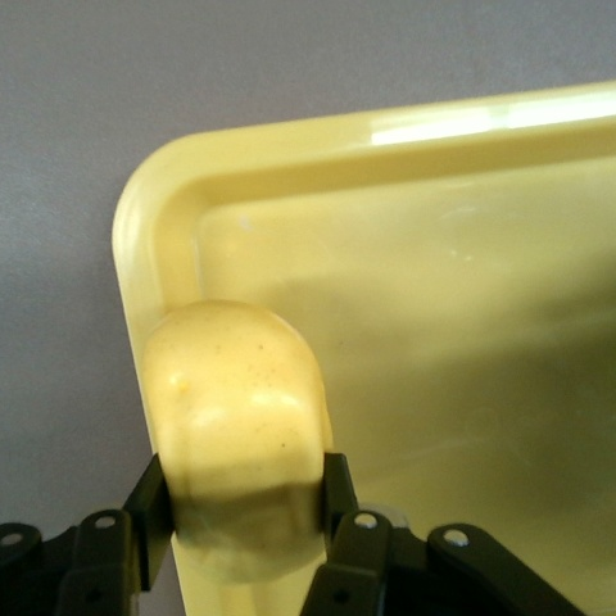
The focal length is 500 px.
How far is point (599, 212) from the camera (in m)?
0.205
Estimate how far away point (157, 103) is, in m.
0.193
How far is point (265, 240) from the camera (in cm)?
20.5
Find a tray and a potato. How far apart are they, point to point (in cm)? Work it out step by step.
Tray: pixel (444, 309), depth ≈ 21.2 cm
Potato: pixel (235, 411), depth ≈ 13.3 cm
Gap in the image plane ≈ 8.6 cm
Depth gap = 21.2 - 13.3 = 7.9 cm
Straight-line distance = √(gap in the image plane² + depth gap²) = √(8.6² + 7.9²) = 11.7 cm
